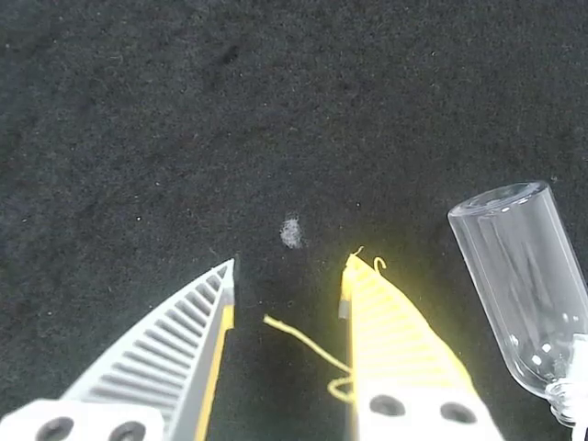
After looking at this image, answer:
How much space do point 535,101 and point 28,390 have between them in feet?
0.849

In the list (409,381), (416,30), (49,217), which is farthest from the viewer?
(416,30)

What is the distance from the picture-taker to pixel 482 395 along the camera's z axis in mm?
199

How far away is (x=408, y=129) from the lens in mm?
194

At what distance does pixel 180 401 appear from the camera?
0.260 ft

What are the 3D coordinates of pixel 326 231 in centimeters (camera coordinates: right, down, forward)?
(1.9, 0.8, 18.1)

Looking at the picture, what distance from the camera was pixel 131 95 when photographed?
0.163m

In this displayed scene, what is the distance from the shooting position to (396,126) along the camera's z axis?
19.2 cm

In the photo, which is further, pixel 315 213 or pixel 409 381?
pixel 315 213

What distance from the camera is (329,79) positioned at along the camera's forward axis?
0.184 meters

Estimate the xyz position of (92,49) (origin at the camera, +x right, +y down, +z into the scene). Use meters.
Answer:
(-0.073, -0.063, 0.160)

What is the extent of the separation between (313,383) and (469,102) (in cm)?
15.0

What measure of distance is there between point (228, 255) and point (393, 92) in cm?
10.6

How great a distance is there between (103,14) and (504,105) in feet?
0.615

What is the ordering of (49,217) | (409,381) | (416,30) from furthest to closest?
(416,30), (49,217), (409,381)

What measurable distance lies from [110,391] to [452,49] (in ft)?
0.663

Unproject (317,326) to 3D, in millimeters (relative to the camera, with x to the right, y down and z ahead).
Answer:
(15, 48, 178)

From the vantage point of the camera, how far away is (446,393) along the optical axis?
80 mm

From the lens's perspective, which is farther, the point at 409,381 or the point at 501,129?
the point at 501,129

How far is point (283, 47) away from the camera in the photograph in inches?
7.07

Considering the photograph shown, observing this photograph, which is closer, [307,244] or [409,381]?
[409,381]

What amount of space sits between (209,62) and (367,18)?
0.077m

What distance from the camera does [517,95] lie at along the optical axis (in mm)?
212
